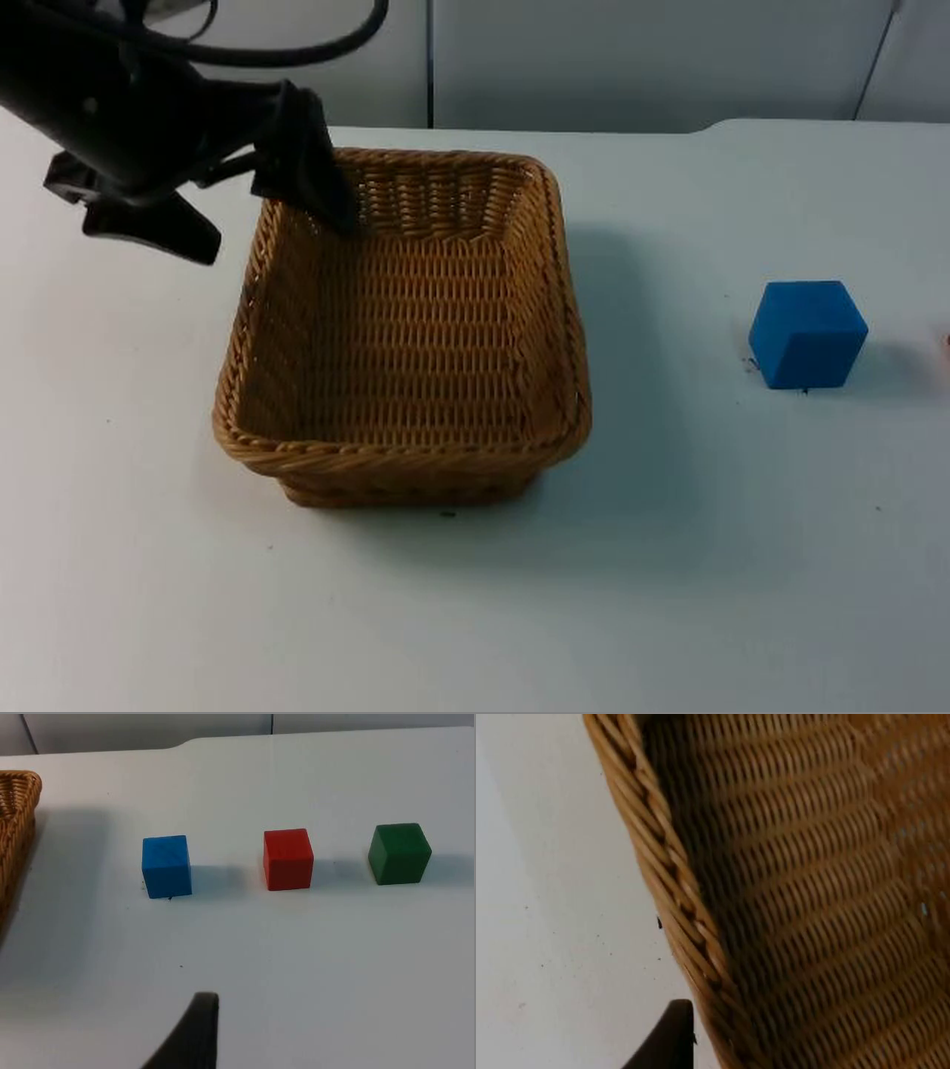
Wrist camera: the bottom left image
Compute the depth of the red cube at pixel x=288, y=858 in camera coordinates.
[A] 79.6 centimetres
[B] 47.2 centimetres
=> [B]
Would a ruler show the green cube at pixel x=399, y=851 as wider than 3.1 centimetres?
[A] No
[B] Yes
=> [B]
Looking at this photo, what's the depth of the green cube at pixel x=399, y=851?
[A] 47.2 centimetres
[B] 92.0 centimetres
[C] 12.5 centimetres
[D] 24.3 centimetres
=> [A]
